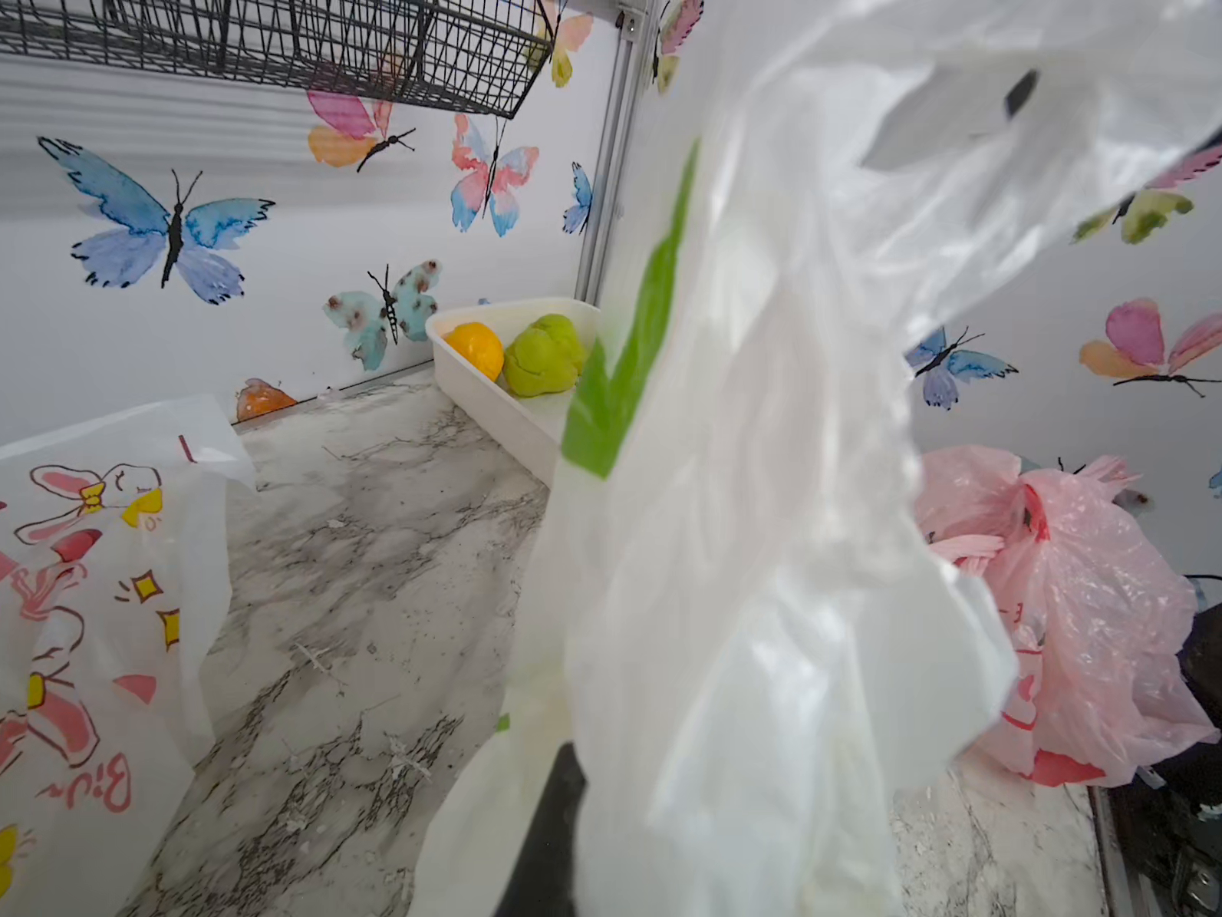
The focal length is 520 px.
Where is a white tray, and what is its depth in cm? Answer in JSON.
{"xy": [495, 404], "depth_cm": 48.7}
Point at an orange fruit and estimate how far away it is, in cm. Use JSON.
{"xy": [476, 347], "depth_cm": 54.5}
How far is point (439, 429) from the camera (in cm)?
52.9
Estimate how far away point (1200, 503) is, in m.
0.560
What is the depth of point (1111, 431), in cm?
57.9
